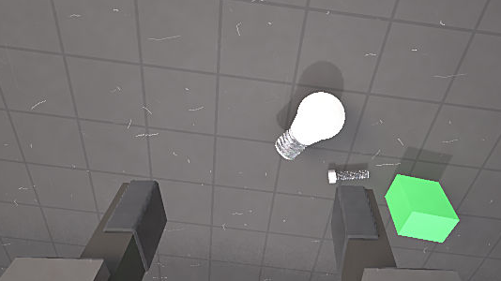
Q1. Along the viewing direction, how far away is the bulb at pixel (311, 124) (centimetres)? Number only.
A1. 19.0

Q2. Sideways adjustment for the block at pixel (420, 209) (centimetres)?
A2. right: 10.4

Q3. Is the target, the bolt at pixel (346, 175), left or right of where the fingers are?
A3. right

Q4. which way to nudge the arm for the bulb at pixel (311, 124), left or right
A4. right

Q5. What's the move from fingertips to point (473, 248), per gripper axis (centimetres)?
A5. right: 17.8, then down: 16.8, then forward: 10.5

Q6. What side-to-side motion aligns the claw with point (27, 128) (centimetres)?
A6. left: 17.1

